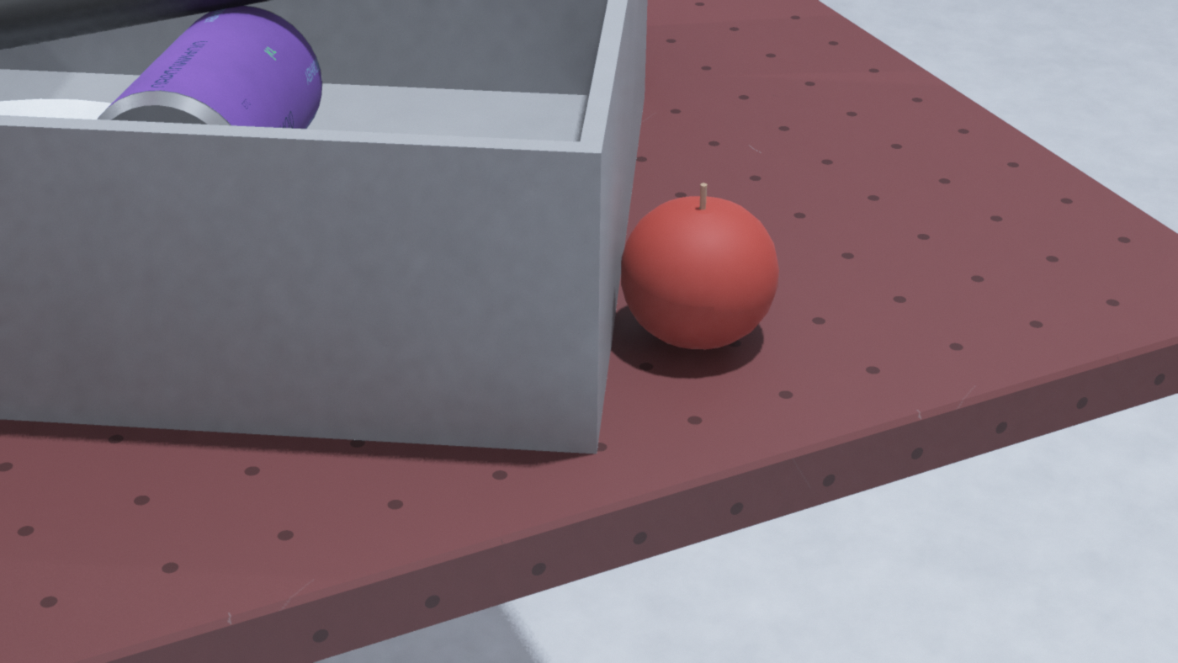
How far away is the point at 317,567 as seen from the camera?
1.854 ft

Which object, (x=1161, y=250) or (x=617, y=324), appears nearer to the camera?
(x=617, y=324)

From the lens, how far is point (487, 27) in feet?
2.784

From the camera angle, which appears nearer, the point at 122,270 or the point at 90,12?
the point at 122,270

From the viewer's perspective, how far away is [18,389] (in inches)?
24.60

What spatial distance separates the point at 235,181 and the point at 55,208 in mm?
65

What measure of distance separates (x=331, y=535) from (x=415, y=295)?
0.086 m

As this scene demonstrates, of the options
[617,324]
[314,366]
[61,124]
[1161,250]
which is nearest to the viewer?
[61,124]

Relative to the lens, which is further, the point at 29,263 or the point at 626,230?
the point at 626,230

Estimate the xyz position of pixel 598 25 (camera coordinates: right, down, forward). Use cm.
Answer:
(0.5, -14.9, 84.3)

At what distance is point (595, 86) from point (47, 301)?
0.672 feet

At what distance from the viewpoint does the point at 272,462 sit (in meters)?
0.612

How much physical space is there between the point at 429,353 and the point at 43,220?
13.8cm

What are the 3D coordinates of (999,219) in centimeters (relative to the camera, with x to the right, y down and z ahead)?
(18.2, -5.0, 76.7)

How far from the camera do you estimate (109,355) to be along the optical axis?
2.011 feet

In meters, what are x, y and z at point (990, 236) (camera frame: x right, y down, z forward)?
(0.175, -0.041, 0.753)

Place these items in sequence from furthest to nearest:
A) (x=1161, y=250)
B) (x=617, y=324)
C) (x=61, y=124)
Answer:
(x=1161, y=250) > (x=617, y=324) > (x=61, y=124)

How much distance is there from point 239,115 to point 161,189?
0.297 feet

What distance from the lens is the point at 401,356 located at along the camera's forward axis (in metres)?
0.603

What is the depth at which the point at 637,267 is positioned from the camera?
0.652 metres

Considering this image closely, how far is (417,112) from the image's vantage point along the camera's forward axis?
2.774 feet

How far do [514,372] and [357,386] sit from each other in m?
0.057

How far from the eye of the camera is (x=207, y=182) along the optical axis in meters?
0.571
